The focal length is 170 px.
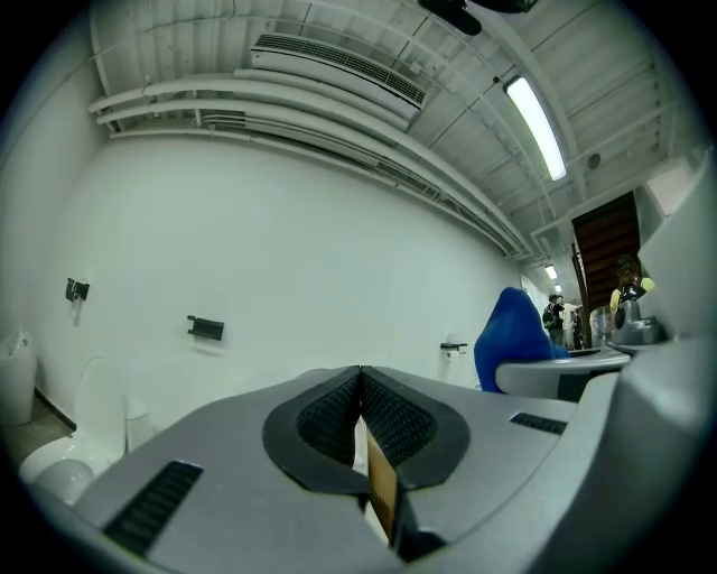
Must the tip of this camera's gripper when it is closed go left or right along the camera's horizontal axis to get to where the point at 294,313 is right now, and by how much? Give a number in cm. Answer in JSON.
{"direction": "left", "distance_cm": 41.0}

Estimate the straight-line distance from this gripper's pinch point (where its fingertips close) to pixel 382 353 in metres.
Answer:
1.17

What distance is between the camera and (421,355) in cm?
132.2

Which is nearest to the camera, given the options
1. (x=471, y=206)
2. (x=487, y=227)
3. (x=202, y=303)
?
(x=202, y=303)

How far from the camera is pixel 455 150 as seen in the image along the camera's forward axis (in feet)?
4.93

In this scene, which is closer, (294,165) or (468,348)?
(294,165)

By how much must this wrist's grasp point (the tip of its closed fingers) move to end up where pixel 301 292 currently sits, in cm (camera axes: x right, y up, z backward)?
(-37.6, 0.6, -95.3)

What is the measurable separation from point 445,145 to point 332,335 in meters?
2.26

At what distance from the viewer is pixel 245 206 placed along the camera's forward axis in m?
1.04

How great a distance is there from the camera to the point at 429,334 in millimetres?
1415

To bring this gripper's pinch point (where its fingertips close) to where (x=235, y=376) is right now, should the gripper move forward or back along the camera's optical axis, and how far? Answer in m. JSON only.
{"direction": "forward", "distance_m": 0.657}

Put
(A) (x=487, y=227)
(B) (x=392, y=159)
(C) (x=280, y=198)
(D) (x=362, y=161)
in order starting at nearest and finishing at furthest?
1. (C) (x=280, y=198)
2. (B) (x=392, y=159)
3. (D) (x=362, y=161)
4. (A) (x=487, y=227)

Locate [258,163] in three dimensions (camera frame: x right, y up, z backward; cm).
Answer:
(-87.6, 106.0, -116.2)

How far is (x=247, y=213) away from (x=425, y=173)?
5.398 ft

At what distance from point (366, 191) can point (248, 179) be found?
3.561ft

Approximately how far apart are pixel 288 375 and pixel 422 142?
2471 millimetres

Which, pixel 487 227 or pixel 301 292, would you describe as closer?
pixel 301 292

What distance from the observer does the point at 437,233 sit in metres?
1.88

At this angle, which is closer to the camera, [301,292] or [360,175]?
[301,292]

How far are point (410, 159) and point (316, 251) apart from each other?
4.093 feet

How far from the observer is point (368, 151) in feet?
4.61

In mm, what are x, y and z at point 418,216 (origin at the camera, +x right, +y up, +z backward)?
(679, 776, -1806)

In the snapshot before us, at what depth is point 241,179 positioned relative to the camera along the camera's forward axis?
42.00 inches

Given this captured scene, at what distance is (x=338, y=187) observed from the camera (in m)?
1.44

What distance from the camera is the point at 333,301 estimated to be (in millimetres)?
1137

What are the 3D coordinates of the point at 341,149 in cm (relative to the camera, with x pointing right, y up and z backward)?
(-17.4, 132.1, -139.7)

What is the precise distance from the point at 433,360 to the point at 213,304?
1.70 metres
